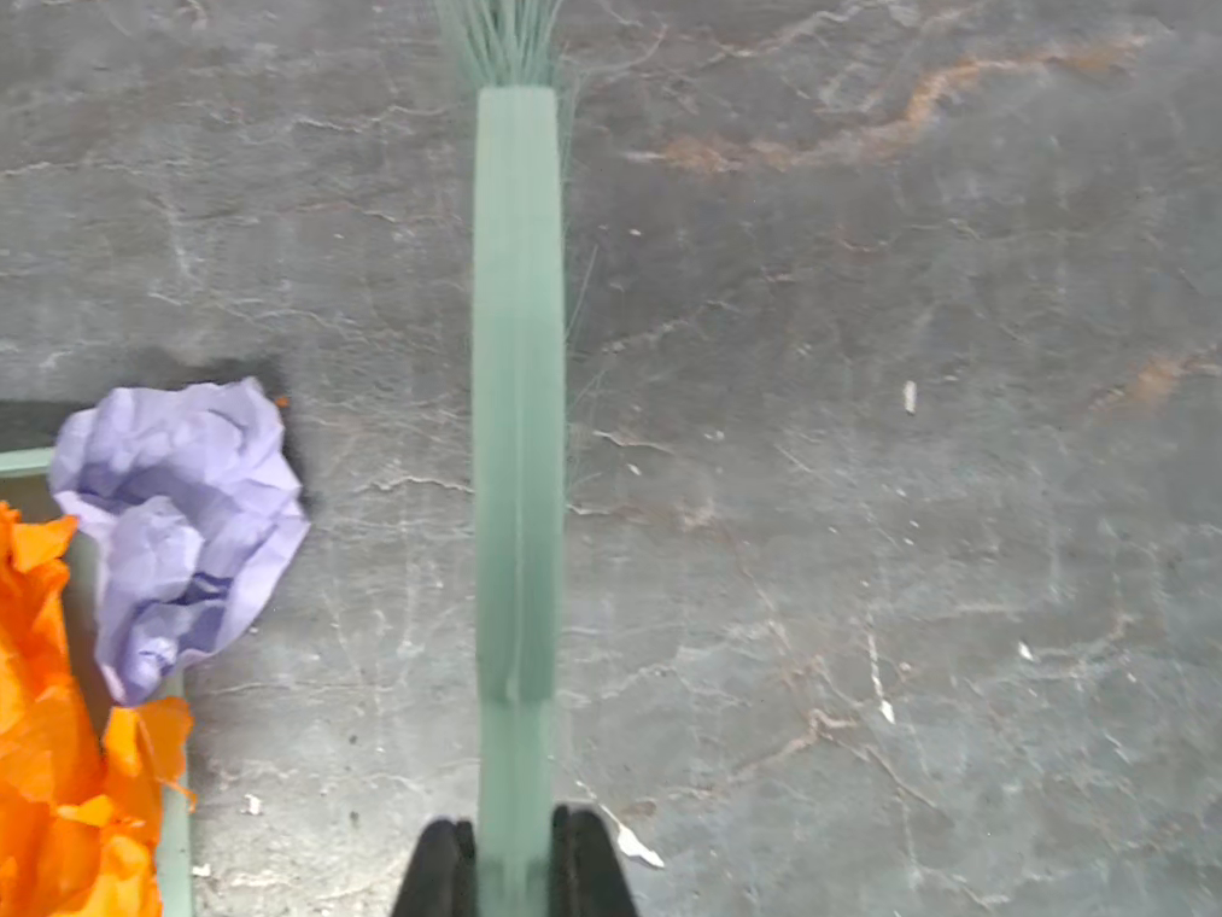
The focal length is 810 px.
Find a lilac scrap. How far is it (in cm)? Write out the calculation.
Pixel: (175, 480)
Edge pixels: (150, 389), (219, 650)
Span in pixels = √((219 − 150)² + (650 − 389)²) = 270 px
Physical span ≈ 6.7 cm
Depth = focal length × physical span / span in pixels = 810 × 6.7 / 270 = 20.1 cm
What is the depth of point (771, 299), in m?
0.246
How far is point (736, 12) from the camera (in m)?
0.249
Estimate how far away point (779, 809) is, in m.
0.238
